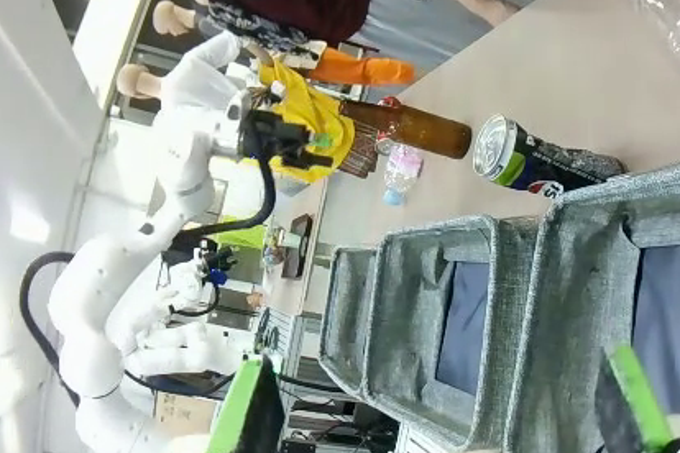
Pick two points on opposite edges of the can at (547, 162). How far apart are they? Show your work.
Actual span ≈ 4.4 cm
Edge pixels: (536, 193), (554, 145)
Span in pixels = sqrt((554 - 536)^2 + (193 - 145)^2) = 51 px
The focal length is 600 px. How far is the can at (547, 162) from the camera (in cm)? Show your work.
Depth = focal length * actual span / span in pixels = 600 * 4.4 / 51 = 51.8 cm
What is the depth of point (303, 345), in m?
2.292
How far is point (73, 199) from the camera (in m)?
4.863
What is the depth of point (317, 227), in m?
2.441
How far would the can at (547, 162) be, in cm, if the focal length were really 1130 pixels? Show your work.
Depth = focal length * actual span / span in pixels = 1130 * 4.4 / 51 = 97.5 cm
